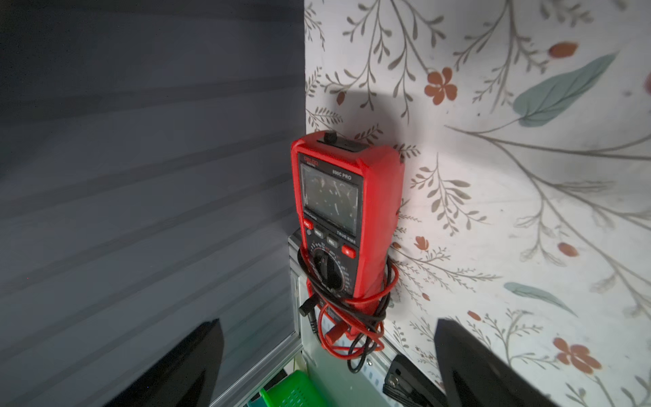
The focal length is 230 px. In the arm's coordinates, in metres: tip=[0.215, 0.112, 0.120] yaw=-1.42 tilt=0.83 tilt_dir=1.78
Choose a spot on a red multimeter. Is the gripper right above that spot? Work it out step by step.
Red multimeter: pixel (338, 226)
Spot straight below the gripper: (442, 223)
Gap right in the picture ≈ -0.054 m
Gap up in the picture ≈ -0.007 m
Picture right, in the arm's axes = (cos(yaw), sin(yaw)) = (cos(-1.42), sin(-1.42)) = (0.150, -0.989)
Picture up, in the arm's axes = (-sin(yaw), cos(yaw)) = (0.989, 0.150)
Move = gap right × picture right + gap up × picture up = -0.054 × (0.150, -0.989) + (-0.007) × (0.989, 0.150) = (-0.015, 0.052) m
Target = tip + move = (0.215, 0.112) + (-0.015, 0.052) = (0.200, 0.164) m
Length of the move = √((-0.015)² + 0.052²) = 0.054 m
Lined up (within 0.02 m)? 0.054 ≥ 0.02, so no
